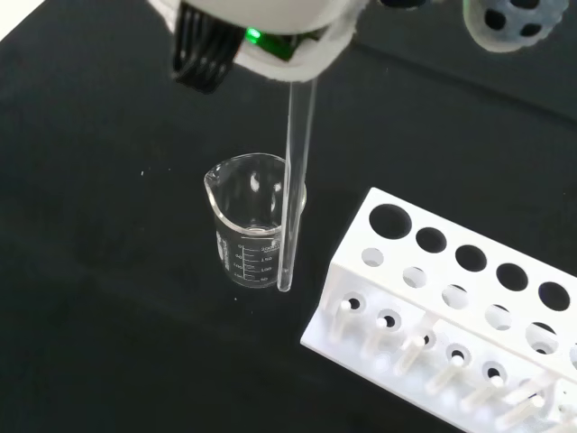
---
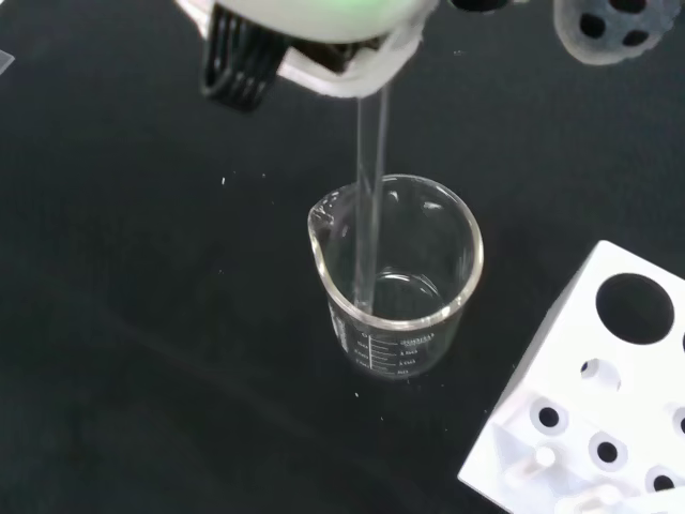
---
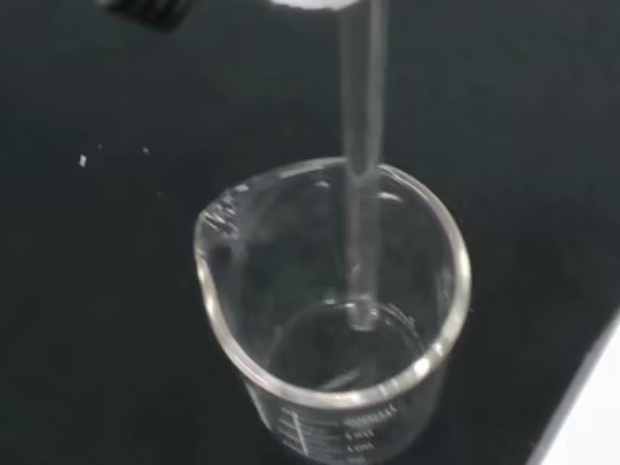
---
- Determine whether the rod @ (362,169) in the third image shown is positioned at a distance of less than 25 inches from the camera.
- Yes.
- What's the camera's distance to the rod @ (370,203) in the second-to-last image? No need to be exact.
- The z-distance from the camera to the rod @ (370,203) in the second-to-last image is 11 inches.
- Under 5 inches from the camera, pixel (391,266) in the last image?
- No.
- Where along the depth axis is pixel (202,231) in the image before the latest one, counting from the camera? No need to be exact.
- The depth at pixel (202,231) in the image before the latest one is 15 inches.
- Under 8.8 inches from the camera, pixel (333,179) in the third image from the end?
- No.
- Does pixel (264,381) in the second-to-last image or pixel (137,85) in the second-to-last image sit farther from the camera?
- In terms of distance to the camera, between pixel (264,381) in the second-to-last image and pixel (137,85) in the second-to-last image the larger belongs to pixel (137,85) in the second-to-last image.
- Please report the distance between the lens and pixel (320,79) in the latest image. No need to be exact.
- The range from the camera to pixel (320,79) in the latest image is 15 inches.
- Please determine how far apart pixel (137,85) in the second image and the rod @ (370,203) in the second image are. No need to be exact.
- A straight line from pixel (137,85) in the second image to the rod @ (370,203) in the second image would be 9 inches long.
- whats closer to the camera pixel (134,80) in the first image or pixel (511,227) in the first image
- Of the two, pixel (134,80) in the first image and pixel (511,227) in the first image, the one nearest the camera is pixel (511,227) in the first image.
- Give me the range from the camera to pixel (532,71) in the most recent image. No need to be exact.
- Pixel (532,71) in the most recent image is at a depth of 15 inches.
